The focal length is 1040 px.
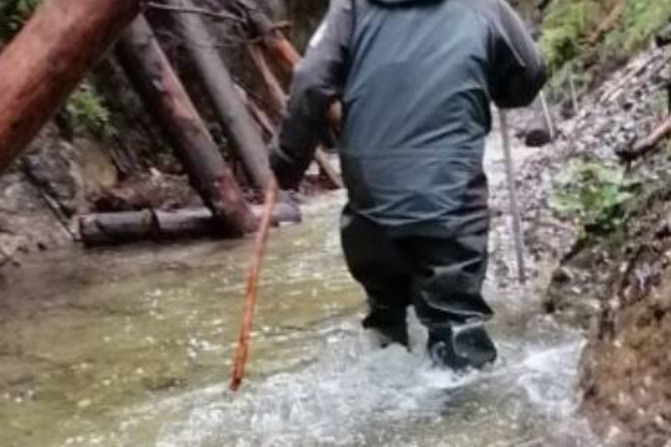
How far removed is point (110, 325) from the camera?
6056mm

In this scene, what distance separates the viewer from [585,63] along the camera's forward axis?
1258 cm

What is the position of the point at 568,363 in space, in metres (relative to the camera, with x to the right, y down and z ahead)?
(1.07, 0.65, 4.75)

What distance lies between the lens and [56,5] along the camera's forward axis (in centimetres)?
378

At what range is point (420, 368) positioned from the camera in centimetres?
498

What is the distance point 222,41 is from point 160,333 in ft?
25.8

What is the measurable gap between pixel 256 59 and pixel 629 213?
26.4ft

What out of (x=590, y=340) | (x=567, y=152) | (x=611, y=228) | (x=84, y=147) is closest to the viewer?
(x=590, y=340)

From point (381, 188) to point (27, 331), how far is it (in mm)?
2361

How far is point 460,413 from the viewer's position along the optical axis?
423cm

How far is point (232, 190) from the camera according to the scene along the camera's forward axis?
9250mm

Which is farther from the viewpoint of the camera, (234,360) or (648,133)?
(648,133)

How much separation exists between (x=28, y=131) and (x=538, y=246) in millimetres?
4261

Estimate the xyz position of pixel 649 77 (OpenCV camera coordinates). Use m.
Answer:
(2.50, -1.16, 8.34)

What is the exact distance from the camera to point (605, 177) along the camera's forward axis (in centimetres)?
563

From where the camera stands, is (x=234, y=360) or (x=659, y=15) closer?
(x=234, y=360)

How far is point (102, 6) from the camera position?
378 cm

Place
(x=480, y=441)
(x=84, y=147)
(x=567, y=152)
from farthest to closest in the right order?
(x=84, y=147)
(x=567, y=152)
(x=480, y=441)

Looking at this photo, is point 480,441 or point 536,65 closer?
point 480,441

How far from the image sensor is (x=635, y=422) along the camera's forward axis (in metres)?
3.64

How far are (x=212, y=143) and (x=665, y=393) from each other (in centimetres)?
638

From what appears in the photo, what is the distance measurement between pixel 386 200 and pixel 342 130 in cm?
45

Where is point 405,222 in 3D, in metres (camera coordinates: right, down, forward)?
(0.33, 0.00, 4.86)
